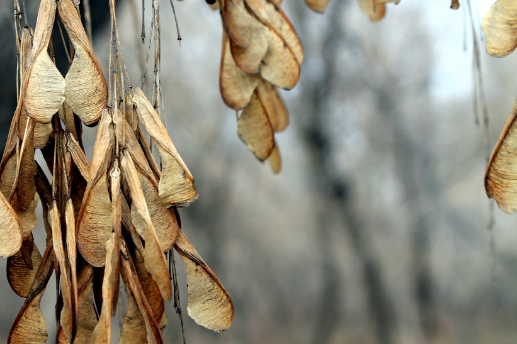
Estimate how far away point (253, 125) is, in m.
0.446
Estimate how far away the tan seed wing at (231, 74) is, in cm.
43.9
